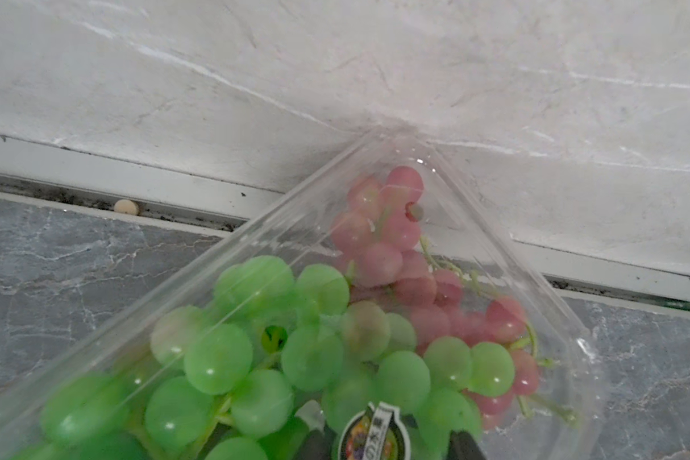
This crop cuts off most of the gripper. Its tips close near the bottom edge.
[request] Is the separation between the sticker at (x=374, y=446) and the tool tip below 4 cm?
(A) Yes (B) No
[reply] A
